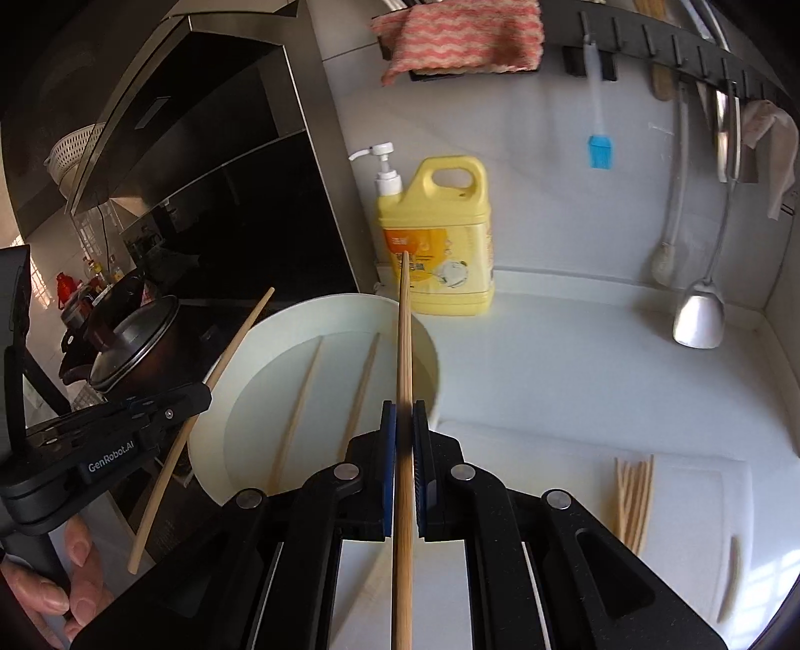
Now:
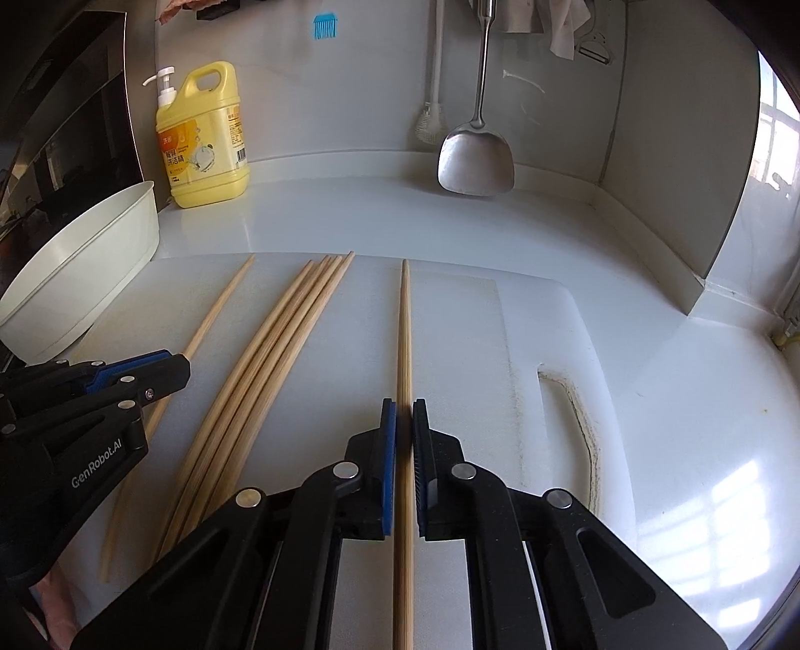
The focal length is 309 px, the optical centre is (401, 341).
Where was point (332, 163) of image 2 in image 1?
[574, 287]
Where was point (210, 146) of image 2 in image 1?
[464, 264]
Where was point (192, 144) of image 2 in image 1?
[440, 256]
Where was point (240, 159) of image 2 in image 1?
[492, 278]
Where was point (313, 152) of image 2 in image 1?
[555, 271]
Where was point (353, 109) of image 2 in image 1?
[600, 236]
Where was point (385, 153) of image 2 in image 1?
[623, 286]
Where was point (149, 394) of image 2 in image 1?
on the gripper
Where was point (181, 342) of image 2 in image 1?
hidden
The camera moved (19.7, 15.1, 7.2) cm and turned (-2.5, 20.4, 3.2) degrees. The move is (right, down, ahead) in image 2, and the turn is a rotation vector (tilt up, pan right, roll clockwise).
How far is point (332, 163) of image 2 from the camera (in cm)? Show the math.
Match in image 1: (574, 287)
Lens distortion: too large to triangulate
Estimated depth: about 38.8 cm
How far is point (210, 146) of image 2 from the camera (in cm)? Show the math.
Match in image 1: (464, 264)
Lens distortion: too large to triangulate
Estimated depth: about 29.3 cm
